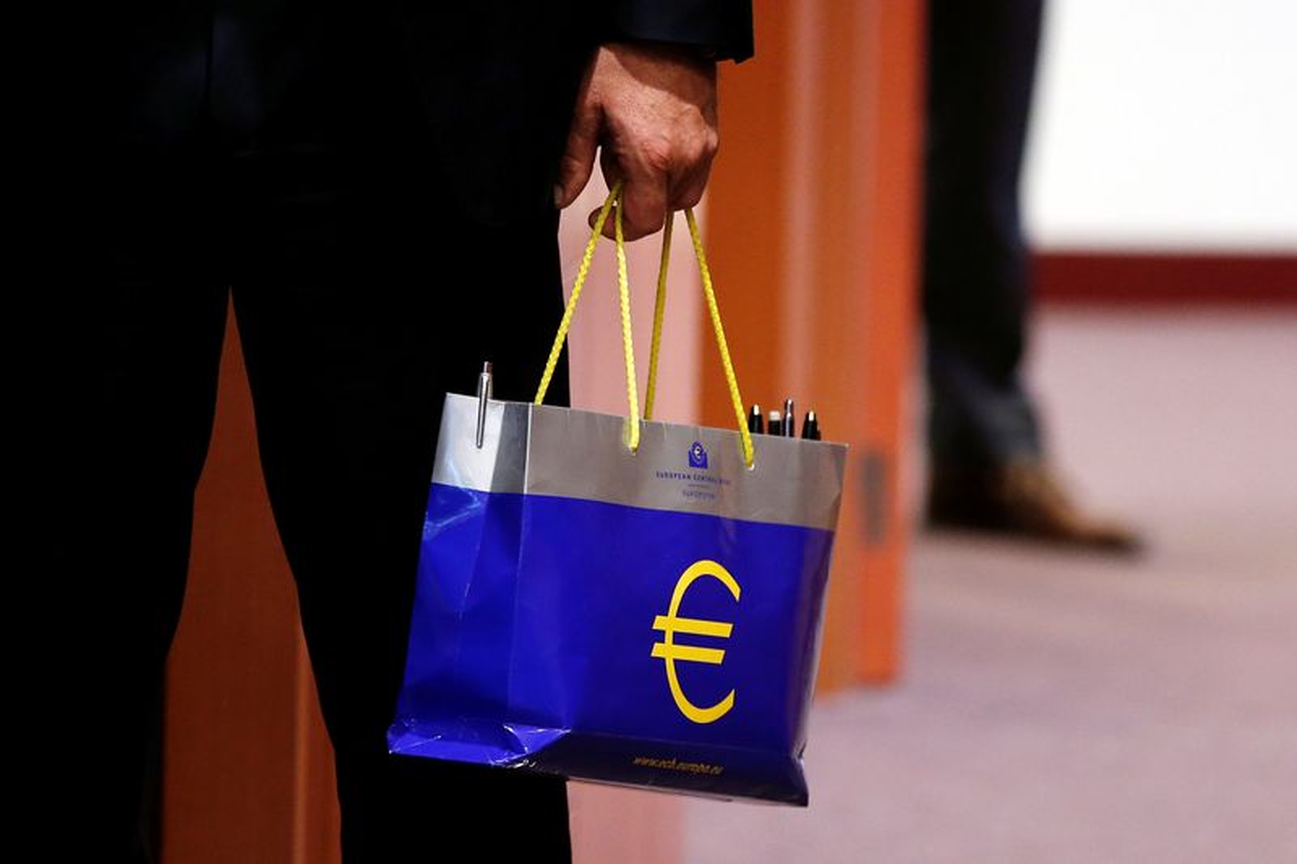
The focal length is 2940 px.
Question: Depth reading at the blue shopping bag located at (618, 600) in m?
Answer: 1.69 m

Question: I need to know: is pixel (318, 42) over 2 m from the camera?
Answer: No

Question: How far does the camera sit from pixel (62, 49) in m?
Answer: 1.61 m

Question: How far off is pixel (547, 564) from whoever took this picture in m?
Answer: 1.67 m

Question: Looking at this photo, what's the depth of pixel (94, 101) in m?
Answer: 1.60 m

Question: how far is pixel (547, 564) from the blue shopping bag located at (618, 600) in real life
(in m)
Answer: 0.05 m

